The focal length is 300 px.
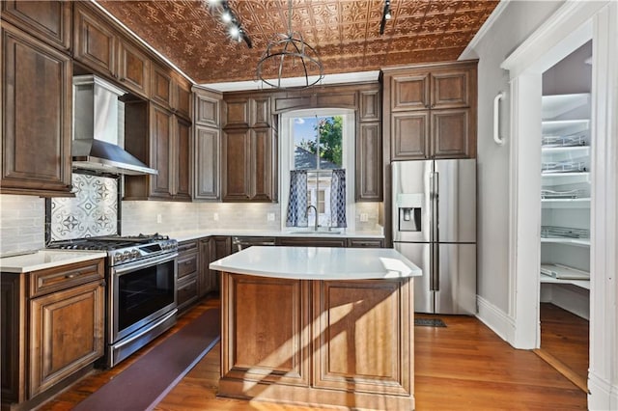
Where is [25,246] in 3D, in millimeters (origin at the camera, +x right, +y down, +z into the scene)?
(-2174, 315, 2314)

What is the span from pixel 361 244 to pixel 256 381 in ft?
6.99

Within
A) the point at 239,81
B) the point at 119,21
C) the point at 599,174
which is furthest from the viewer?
the point at 239,81

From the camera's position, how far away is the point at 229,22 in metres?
2.83

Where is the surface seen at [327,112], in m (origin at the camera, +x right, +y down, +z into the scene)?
(0.28, -1.37, 4.44)

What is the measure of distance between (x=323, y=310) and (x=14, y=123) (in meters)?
2.33

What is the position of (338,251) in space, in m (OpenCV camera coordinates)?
(0.24, 0.37, 2.44)

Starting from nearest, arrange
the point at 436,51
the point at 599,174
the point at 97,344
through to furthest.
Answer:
the point at 599,174
the point at 97,344
the point at 436,51

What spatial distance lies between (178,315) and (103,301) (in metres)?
1.15

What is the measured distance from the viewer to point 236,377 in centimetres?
196

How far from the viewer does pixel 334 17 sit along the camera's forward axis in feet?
9.18

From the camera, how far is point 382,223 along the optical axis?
3.93 meters

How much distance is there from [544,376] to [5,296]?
11.7 ft

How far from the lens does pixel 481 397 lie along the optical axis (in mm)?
1951

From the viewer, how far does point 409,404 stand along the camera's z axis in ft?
5.87

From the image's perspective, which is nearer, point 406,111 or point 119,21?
point 119,21

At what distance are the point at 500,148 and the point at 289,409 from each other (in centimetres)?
293

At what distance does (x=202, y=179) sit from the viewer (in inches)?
163

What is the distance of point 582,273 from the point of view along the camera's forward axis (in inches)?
123

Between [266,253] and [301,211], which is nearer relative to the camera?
[266,253]

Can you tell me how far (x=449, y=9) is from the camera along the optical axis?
268 centimetres

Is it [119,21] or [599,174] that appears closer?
[599,174]

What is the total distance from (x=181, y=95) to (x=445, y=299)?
407 cm
